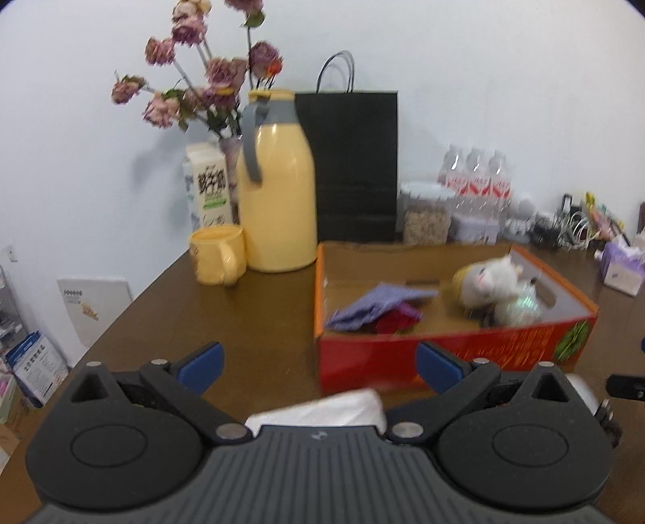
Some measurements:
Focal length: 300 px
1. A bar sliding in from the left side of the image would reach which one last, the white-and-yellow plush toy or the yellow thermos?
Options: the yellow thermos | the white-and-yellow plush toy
the white-and-yellow plush toy
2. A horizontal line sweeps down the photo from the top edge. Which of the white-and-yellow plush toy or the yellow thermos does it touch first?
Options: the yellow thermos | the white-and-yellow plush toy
the yellow thermos
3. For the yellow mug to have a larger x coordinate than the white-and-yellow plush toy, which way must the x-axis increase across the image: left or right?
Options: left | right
left
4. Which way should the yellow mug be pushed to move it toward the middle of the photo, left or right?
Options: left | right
right
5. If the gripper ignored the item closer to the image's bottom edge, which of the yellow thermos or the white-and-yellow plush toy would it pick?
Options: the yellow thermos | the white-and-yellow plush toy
the yellow thermos
